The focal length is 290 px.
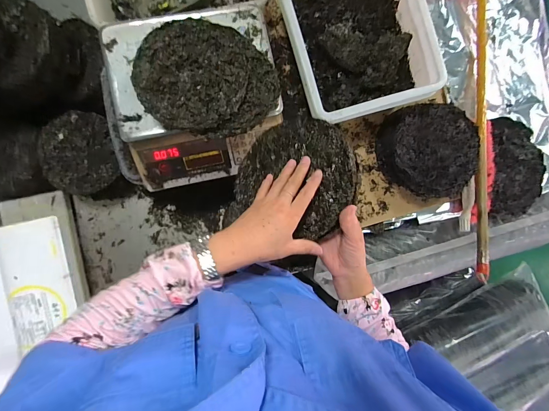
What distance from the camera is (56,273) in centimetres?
74.9

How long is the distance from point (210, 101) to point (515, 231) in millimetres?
847

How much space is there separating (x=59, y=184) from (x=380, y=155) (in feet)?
2.589

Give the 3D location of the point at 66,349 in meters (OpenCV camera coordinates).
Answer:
(-0.210, 0.146, 0.290)

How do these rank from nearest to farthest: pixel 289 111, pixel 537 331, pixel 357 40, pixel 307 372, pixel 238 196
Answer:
1. pixel 307 372
2. pixel 238 196
3. pixel 357 40
4. pixel 289 111
5. pixel 537 331

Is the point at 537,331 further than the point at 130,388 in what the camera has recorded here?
Yes

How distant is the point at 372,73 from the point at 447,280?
0.983 meters

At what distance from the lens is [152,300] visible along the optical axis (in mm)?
334

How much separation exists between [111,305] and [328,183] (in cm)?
31.9

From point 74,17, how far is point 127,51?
1.054 ft

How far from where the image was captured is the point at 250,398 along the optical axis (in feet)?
0.616

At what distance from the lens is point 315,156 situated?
1.452 ft

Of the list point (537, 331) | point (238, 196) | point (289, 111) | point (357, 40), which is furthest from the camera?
point (537, 331)

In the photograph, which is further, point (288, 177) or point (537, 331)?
point (537, 331)

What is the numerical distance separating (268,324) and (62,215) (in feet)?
2.399

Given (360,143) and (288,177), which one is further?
(360,143)

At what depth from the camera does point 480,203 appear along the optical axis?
68.7 cm

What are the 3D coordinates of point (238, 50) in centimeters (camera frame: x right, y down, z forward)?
(-6.5, -27.7, 51.5)

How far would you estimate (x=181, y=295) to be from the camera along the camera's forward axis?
338 millimetres

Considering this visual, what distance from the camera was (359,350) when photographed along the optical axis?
26.9cm

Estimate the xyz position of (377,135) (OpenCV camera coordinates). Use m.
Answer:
(0.261, -0.176, 0.730)

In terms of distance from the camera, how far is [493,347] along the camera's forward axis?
1.008 meters

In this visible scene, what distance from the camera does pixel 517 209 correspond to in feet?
2.467
